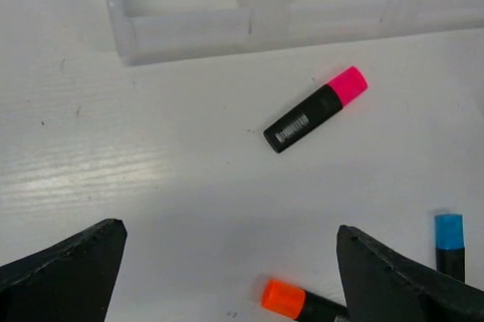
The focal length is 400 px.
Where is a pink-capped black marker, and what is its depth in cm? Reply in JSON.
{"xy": [314, 110], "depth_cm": 34.5}
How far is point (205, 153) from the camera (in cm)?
33.7
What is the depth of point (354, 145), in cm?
36.8
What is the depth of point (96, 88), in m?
0.32
